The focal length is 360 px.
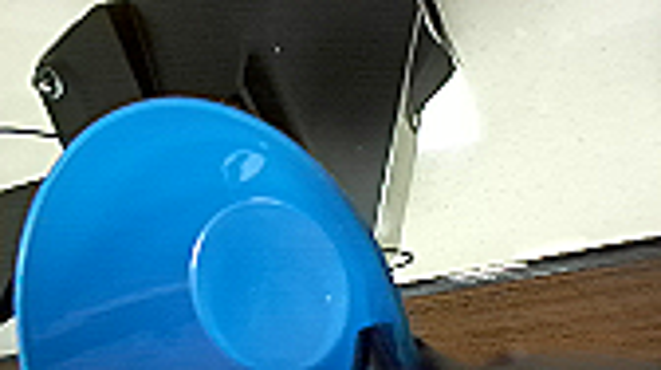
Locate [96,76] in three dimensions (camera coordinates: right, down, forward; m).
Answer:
(-0.378, -0.176, 0.575)

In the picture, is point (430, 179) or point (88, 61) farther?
point (430, 179)

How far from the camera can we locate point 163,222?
7.31 inches

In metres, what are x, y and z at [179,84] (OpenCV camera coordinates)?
(-0.239, -0.160, 0.565)

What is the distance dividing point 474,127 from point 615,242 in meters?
0.339

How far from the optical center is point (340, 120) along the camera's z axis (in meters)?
0.437

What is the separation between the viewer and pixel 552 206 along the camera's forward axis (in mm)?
684

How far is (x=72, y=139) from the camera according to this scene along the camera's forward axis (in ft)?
2.047

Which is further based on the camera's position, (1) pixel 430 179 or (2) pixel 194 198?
(1) pixel 430 179

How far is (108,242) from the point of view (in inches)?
7.03

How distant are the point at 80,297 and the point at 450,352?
0.846 meters

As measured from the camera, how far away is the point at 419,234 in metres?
0.778

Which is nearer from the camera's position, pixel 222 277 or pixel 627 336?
pixel 222 277

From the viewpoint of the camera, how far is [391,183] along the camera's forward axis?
0.449 metres

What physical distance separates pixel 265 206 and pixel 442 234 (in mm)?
650

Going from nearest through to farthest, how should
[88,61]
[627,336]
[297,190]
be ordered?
[297,190]
[88,61]
[627,336]

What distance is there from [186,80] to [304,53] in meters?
0.228

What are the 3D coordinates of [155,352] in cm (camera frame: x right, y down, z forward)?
(-8.8, 8.5, 18.0)

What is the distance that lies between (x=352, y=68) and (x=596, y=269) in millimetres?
631

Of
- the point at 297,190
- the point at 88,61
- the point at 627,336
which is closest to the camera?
the point at 297,190

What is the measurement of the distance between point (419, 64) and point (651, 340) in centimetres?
73.7

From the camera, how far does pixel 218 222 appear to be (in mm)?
190

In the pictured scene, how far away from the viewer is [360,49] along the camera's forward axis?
413 mm
